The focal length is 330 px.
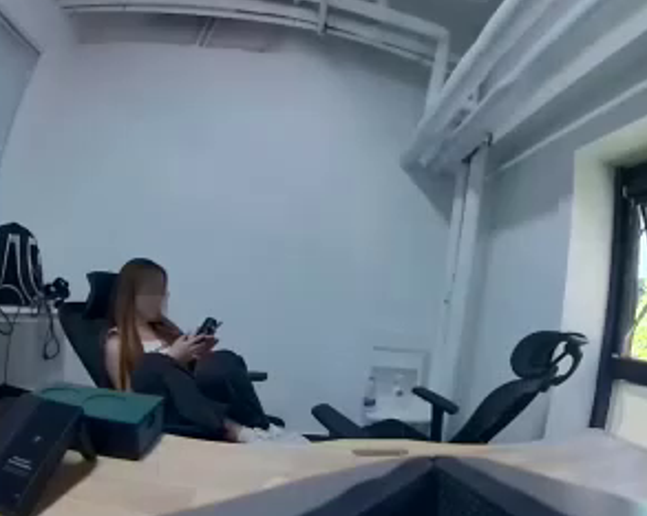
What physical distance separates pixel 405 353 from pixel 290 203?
1.179 meters

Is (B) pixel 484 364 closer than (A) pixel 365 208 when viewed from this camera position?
Yes

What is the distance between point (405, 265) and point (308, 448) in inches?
63.49

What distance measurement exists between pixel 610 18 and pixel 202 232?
7.122ft

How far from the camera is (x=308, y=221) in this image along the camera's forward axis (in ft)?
6.866

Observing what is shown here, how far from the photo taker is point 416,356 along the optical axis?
1.992m

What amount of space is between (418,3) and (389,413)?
8.441ft

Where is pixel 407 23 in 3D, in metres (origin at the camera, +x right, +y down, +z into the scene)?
(0.423, -1.457, 1.807)

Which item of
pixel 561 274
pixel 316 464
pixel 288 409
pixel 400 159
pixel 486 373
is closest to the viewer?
pixel 316 464

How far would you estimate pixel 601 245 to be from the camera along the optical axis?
1039mm

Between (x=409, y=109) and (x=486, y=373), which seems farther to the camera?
(x=409, y=109)

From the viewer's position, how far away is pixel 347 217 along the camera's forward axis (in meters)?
2.111

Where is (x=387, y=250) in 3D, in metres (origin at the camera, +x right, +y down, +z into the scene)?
(0.398, -0.053, 2.089)

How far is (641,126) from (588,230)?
456 mm

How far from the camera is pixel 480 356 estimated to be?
5.323ft

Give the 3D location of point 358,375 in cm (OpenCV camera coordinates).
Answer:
(19.5, 72.5, 196.7)

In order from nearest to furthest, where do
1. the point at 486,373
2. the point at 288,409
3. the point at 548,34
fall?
the point at 548,34, the point at 486,373, the point at 288,409

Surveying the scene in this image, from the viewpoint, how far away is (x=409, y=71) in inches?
89.36

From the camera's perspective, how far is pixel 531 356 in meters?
0.688

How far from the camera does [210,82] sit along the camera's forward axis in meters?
2.206

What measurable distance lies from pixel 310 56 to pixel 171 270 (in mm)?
1680

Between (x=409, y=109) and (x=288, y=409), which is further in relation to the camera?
(x=409, y=109)

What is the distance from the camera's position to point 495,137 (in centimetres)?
162.3
